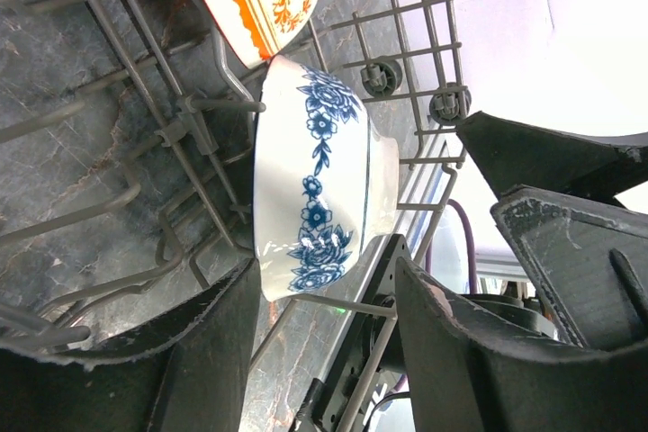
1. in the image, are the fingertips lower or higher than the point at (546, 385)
higher
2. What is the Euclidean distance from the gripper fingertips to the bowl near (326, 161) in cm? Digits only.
4.0
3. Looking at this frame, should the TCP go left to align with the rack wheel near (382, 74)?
no
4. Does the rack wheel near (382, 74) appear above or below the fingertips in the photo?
above
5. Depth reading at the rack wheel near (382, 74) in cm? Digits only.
31.0
